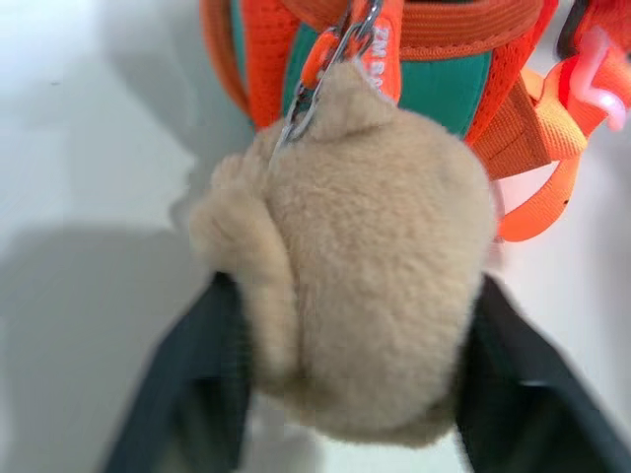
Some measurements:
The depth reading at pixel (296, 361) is 73 mm.
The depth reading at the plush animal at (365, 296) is 66 mm.
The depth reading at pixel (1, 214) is 155 mm.
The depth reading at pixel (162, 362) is 64 mm.
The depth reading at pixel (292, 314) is 72 mm.
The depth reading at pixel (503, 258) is 173 mm.
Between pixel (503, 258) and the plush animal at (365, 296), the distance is 131 mm.
